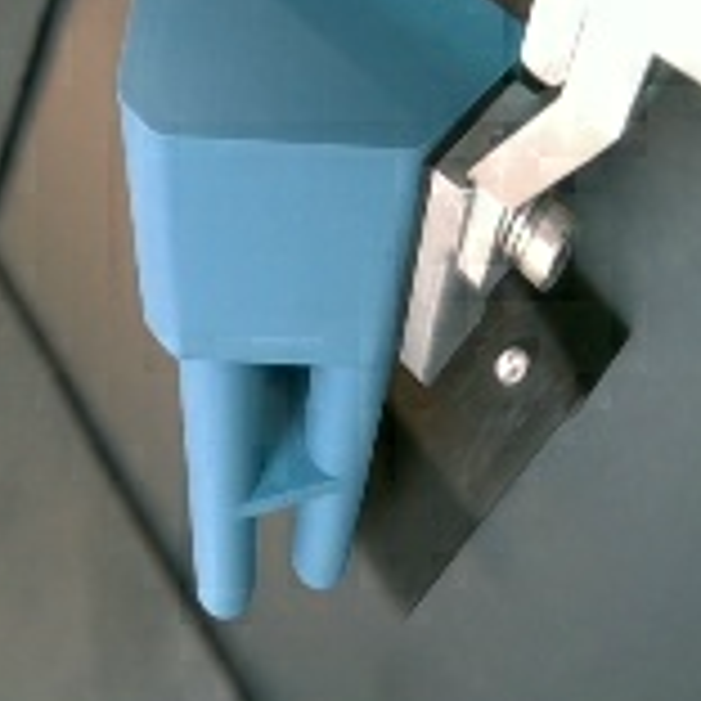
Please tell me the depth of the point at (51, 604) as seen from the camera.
355mm
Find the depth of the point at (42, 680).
345mm
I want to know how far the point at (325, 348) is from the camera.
135mm
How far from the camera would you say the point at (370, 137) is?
109mm
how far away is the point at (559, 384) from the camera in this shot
194mm
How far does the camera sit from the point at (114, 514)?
371mm
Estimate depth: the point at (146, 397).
366mm
